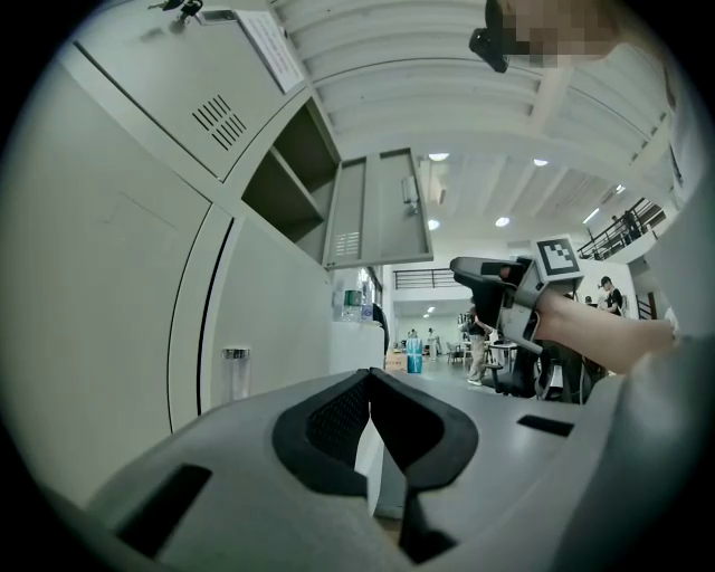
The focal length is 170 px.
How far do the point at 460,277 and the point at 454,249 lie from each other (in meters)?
6.64

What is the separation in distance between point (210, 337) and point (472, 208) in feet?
20.64

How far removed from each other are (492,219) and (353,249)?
265.80 inches

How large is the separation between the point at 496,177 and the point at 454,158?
1363 mm

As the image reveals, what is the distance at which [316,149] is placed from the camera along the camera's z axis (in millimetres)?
459

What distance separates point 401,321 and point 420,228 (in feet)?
18.85

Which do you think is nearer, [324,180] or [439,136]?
[324,180]

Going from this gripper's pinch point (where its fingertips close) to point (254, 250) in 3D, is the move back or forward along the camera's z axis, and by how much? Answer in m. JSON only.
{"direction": "forward", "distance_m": 0.086}

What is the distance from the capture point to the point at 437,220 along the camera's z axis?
5.33 m

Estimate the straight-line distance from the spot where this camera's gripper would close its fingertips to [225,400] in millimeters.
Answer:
174

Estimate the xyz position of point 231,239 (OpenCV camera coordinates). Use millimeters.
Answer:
(-151, -54, 164)

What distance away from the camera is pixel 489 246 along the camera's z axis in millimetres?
5510

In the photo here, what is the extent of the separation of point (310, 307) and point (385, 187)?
0.38 meters

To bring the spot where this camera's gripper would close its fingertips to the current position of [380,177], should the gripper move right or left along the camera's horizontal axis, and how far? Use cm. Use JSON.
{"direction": "right", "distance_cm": 4.6}

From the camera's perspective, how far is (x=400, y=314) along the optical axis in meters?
5.89

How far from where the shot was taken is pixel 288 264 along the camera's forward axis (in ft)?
0.87

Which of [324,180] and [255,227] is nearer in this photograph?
[255,227]

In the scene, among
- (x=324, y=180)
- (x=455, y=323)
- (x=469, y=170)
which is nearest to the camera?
(x=324, y=180)

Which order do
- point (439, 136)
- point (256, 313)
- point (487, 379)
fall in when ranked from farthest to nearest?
point (487, 379) → point (439, 136) → point (256, 313)

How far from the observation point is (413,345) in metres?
4.07

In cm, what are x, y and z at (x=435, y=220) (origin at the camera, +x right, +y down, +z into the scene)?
(250.5, -226.9, 534.0)

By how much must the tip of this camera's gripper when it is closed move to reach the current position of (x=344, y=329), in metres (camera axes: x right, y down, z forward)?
(-0.055, 0.060, 0.330)

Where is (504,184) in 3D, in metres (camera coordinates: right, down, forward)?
(3.974, -2.849, 3.465)

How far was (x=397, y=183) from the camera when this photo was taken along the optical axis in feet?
1.40

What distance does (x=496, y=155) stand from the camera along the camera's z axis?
0.99m

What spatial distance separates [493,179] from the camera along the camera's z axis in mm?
3425

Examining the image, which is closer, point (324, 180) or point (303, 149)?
point (303, 149)
